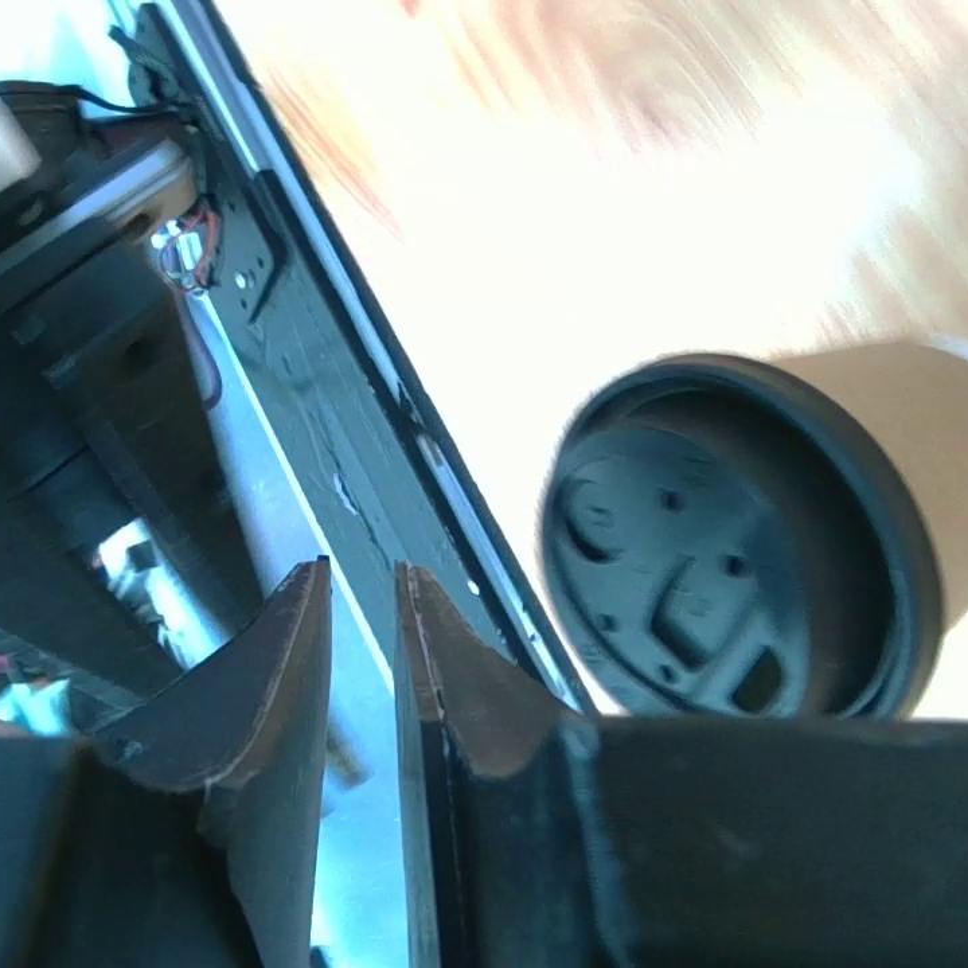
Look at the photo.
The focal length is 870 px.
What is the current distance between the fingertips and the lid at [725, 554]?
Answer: 7.0 cm.
